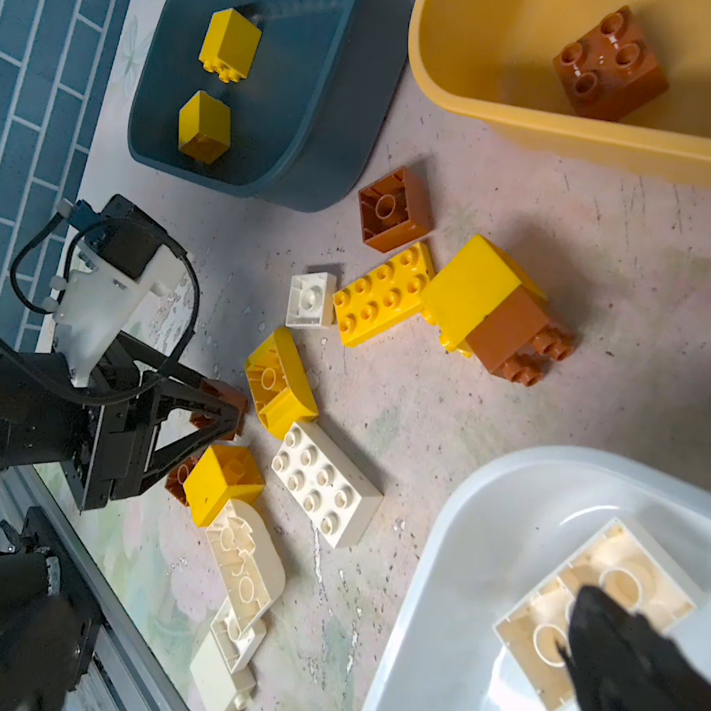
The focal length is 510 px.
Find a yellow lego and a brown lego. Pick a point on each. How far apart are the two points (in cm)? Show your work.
Yellow lego: at (377, 300), depth ~ 28.9 cm
Brown lego: at (611, 72), depth ~ 21.0 cm
Offset across the image ~ 12.0 cm
Depth offset = 28.9 - 21.0 = 7.9 cm
Total distance = sqrt(offset across the image**2 + depth offset**2) = sqrt(12.0**2 + 7.9**2) = 14.4 cm
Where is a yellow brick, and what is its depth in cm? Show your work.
Position in the image: (225, 478)
Edge pixels: (187, 497), (255, 462)
Apparent size = sqrt((255 - 187)**2 + (497 - 462)**2) = 76 px
True size ~ 4.9 cm
Depth = focal length * true size / apparent size = 510 * 4.9 / 76 = 32.9 cm
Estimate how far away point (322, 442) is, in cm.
29.5
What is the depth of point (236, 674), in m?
0.310
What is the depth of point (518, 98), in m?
0.254
